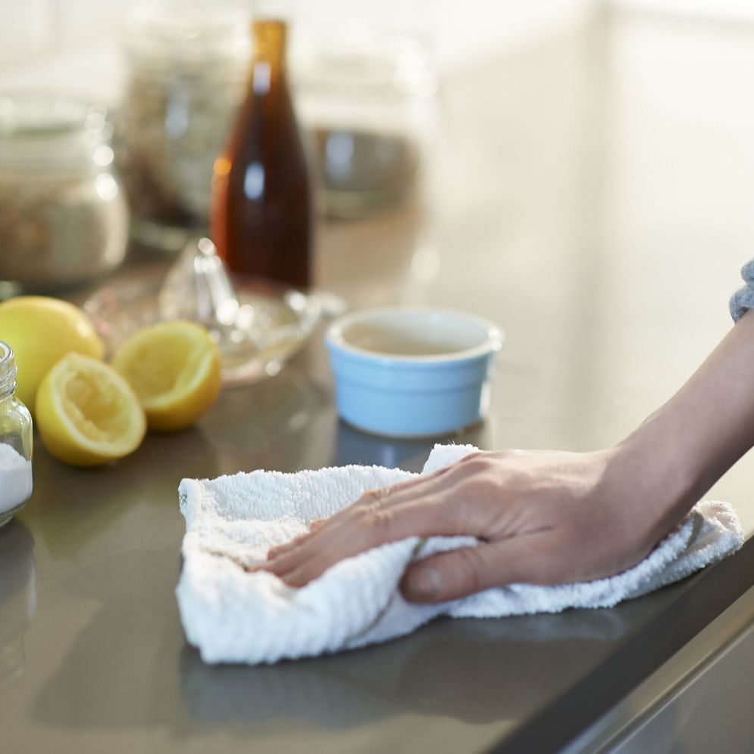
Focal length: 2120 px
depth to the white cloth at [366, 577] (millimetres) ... 906
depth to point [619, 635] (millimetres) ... 935
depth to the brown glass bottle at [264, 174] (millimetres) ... 1311
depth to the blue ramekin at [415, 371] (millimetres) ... 1117
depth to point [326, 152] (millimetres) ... 1553
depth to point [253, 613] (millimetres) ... 897
